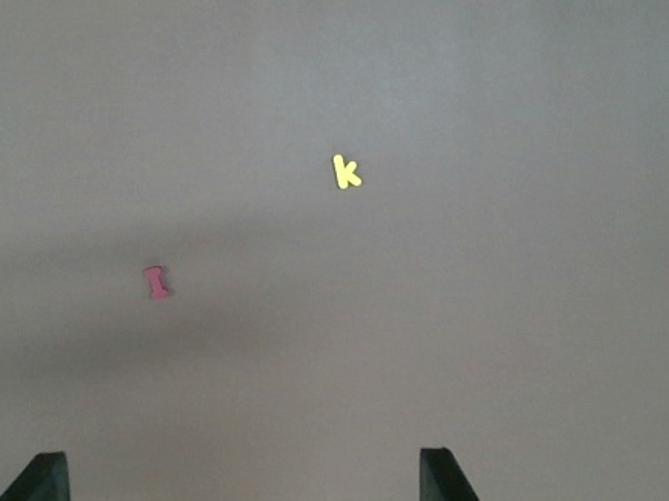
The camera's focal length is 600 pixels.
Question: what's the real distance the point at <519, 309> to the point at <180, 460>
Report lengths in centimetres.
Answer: 39.0 centimetres.

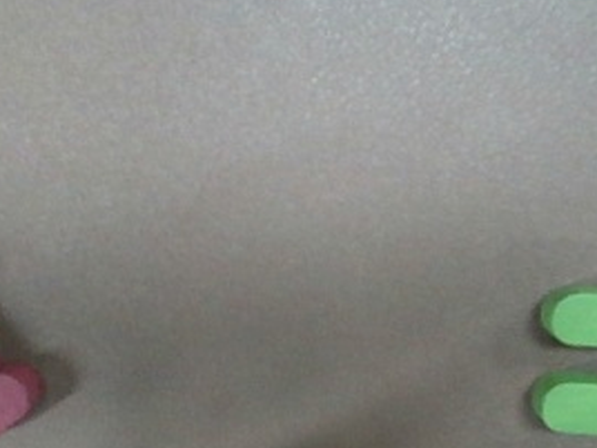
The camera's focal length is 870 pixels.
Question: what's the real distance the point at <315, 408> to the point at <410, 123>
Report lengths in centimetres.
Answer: 4.9 centimetres.

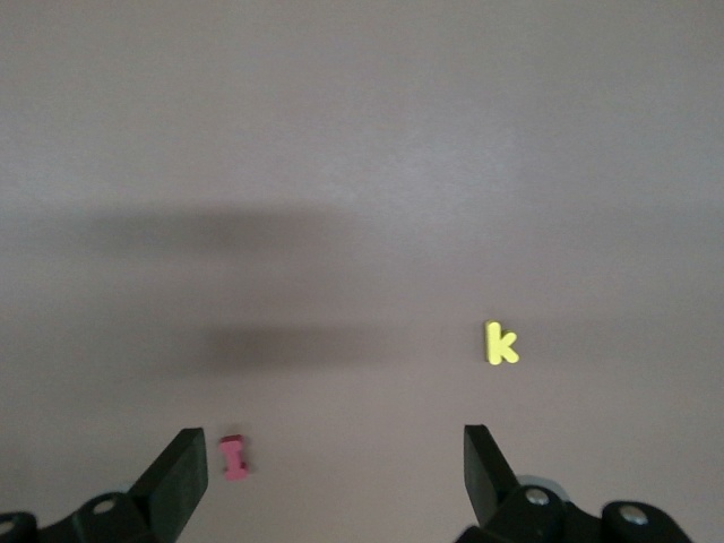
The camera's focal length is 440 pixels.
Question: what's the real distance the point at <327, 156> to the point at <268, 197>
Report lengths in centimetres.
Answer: 5.0 centimetres.

